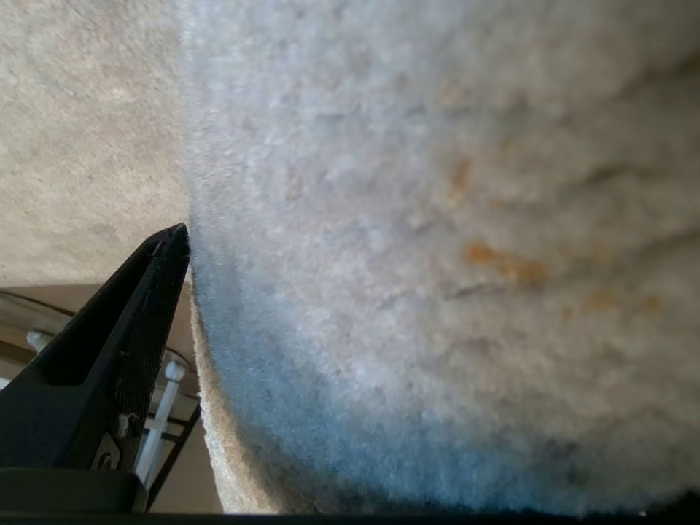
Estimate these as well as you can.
Please report the distance between the lens and point (20, 170). Use inches. Number only. -> 14.4
camera to point (171, 161) distance pls
Use inches. Number only. -> 12.0
Report the depth value at point (87, 104). Use inches. Number only. -> 10.3
